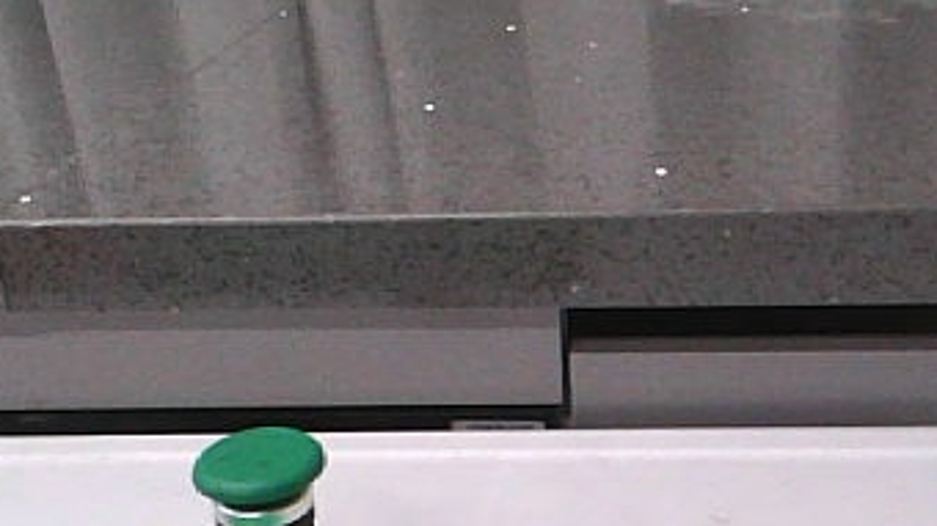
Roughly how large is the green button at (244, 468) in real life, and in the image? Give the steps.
Physical size: about 3.7 cm
Edge pixels: (194, 468), (323, 468)
Apparent size = 323 - 194 = 129 px
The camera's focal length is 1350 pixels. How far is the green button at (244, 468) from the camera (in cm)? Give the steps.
Distance = focal length * physical size / apparent size = 1350 * 3.7 / 129 = 38.7 cm
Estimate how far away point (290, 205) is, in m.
0.543
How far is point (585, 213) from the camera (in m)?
0.520
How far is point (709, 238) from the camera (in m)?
0.516
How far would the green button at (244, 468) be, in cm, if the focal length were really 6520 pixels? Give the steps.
Distance = focal length * physical size / apparent size = 6520 * 3.7 / 129 = 187.0 cm
